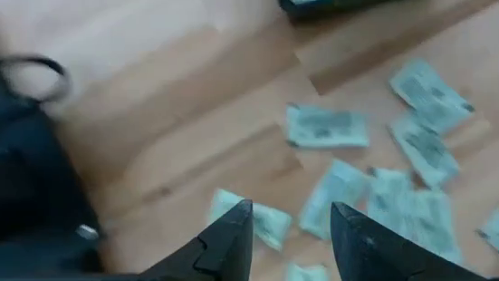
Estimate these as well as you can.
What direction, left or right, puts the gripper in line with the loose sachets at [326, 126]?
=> right
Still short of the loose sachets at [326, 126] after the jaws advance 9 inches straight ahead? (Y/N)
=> N
